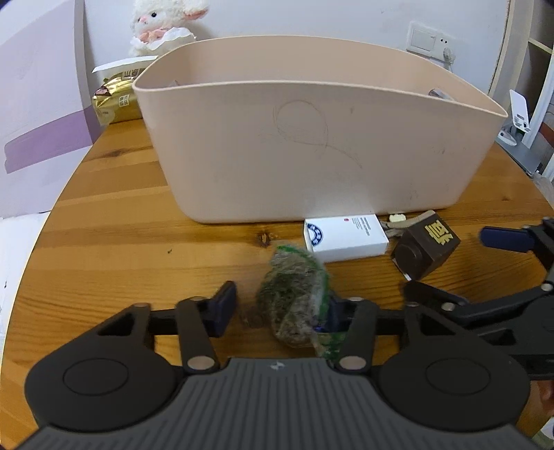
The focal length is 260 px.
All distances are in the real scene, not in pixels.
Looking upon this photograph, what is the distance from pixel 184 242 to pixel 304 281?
110mm

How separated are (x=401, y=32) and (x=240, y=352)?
740mm

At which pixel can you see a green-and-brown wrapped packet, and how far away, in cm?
(294, 294), 13.1 cm

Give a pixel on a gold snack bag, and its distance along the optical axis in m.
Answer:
(114, 100), 0.326 m

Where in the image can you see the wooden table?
(103,242)

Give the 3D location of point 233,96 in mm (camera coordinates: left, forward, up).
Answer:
(22, 115, 63)

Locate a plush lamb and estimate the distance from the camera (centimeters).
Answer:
(159, 24), 32.9 centimeters

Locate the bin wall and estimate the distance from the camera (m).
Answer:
[311,145], 0.142 m

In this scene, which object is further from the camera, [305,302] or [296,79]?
[296,79]

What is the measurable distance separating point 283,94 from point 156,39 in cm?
41.7

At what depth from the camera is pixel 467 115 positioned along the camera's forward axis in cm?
12.6

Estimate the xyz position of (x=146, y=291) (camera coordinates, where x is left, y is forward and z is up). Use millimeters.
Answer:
(95, 167, -48)

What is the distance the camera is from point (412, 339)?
0.216 ft

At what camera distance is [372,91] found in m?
0.114

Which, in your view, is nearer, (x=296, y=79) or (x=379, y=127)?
(x=379, y=127)

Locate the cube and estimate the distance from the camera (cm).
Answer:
(426,245), 15.9 cm

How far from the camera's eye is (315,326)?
12.3cm

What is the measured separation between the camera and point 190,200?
7.05 inches

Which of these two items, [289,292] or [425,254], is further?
[425,254]

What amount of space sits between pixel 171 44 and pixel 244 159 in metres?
0.384

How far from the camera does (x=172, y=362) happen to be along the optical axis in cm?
13.2

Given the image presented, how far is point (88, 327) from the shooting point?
14.2 centimetres

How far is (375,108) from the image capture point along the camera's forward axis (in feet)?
0.401
